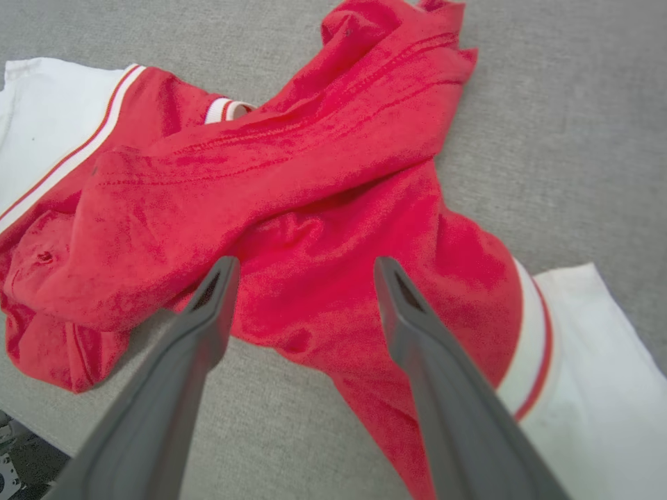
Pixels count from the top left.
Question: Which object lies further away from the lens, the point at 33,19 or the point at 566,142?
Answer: the point at 33,19

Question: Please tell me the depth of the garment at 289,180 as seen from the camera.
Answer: 0.156 m

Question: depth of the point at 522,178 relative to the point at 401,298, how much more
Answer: 0.086 m

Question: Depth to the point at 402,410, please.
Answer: 0.147 m

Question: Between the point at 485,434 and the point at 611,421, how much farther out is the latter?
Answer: 0.088 m

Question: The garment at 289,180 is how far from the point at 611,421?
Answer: 0.173 m

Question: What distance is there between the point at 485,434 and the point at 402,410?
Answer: 0.093 m

